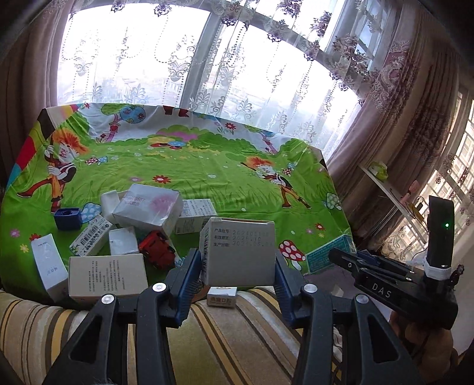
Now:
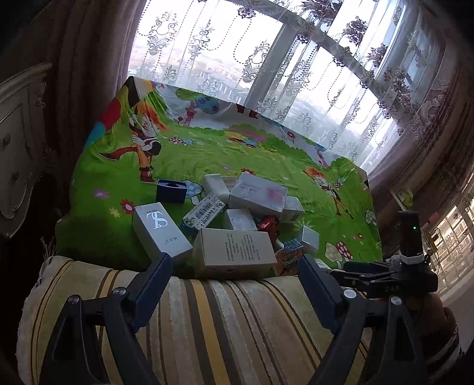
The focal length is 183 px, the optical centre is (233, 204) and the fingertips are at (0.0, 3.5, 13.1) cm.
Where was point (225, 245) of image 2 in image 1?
[88, 274]
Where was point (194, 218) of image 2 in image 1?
[79, 245]
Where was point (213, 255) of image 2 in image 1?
[76, 286]
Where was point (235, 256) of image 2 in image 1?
[96, 286]
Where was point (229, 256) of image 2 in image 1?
[91, 286]
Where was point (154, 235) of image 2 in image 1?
[40, 267]
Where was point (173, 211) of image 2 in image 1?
[68, 239]
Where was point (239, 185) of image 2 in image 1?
[123, 201]
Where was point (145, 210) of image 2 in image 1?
[38, 243]
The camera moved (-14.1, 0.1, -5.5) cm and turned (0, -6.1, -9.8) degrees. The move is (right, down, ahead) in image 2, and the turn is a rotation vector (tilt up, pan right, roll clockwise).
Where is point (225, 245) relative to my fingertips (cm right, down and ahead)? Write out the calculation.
Match in image 1: (88, 274)
Lens distortion: too large to triangulate
Depth by eye ≈ 21.2 cm
Right of the camera = (x - centre x) · depth / focal length = (225 - 233) · 21.2 / 183 = -0.9 cm
Down from the camera = (y - centre y) · depth / focal length = (245 - 204) · 21.2 / 183 = 4.7 cm
From the fingertips = (right, down, depth) - fingertips = (-0.9, 4.7, 21.2) - (0.0, 3.5, 13.1) = (-0.9, 1.2, 8.1) cm
If I closed now, would that point be between the fingertips? no
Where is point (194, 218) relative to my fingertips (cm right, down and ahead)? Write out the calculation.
Match in image 1: (79, 245)
Lens distortion: too large to triangulate
Depth by eye ≈ 25.5 cm
Right of the camera ≈ -5.6 cm
Down from the camera ≈ 1.9 cm
From the fingertips = (right, down, depth) - fingertips = (-5.6, 1.9, 25.5) - (0.0, 3.5, 13.1) = (-5.6, -1.6, 12.4) cm
If I closed now, would that point be between the fingertips? no
